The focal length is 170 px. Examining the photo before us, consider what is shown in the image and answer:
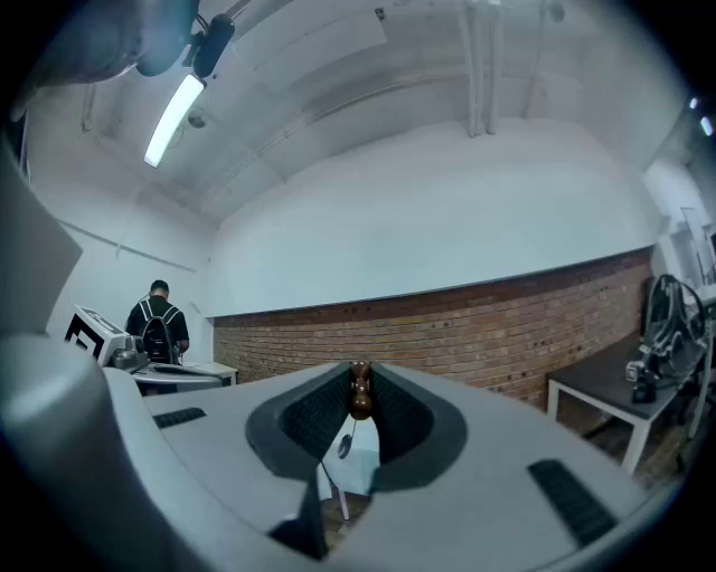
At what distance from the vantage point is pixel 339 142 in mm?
1523

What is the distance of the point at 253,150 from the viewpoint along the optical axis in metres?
1.48

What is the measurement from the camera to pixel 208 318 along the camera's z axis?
2072 mm

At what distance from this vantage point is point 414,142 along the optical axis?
129.5 centimetres

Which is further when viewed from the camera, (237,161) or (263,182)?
(263,182)

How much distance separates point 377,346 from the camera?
1.15 m

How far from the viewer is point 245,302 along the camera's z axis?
162.7 cm

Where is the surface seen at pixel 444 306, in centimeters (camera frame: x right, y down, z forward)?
(56.7, 16.0, 104.3)

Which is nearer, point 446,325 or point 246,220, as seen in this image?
point 446,325

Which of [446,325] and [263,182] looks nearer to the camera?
[446,325]

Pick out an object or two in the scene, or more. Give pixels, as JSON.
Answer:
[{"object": "spoon", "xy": [359, 394]}, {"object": "person", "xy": [158, 325]}]

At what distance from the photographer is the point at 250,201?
2.18m

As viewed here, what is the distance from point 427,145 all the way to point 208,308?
338.5cm

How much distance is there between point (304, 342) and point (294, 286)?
49.6 centimetres

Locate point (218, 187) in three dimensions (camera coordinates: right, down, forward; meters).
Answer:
(-2.056, -1.401, 1.843)

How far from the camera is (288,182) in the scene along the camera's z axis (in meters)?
1.87

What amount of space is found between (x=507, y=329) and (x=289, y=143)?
2.60 meters

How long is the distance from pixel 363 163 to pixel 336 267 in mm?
1088
